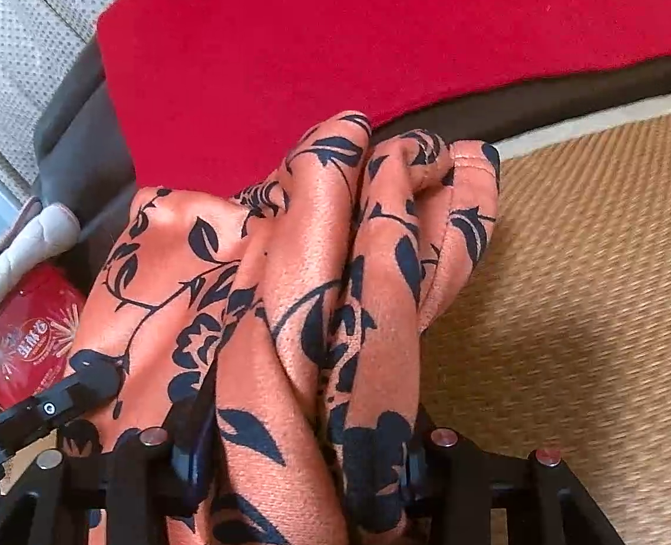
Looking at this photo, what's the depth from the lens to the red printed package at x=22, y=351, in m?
The red printed package at x=22, y=351 sits about 0.477 meters away.
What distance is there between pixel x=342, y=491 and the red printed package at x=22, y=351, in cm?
My estimate is 71.2 centimeters.
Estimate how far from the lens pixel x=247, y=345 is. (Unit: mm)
Looks like 93 millimeters.
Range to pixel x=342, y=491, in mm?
It's about 74 millimeters away.
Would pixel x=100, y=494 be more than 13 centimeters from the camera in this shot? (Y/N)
N
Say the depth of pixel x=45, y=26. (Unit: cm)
The depth is 53.2 centimeters.
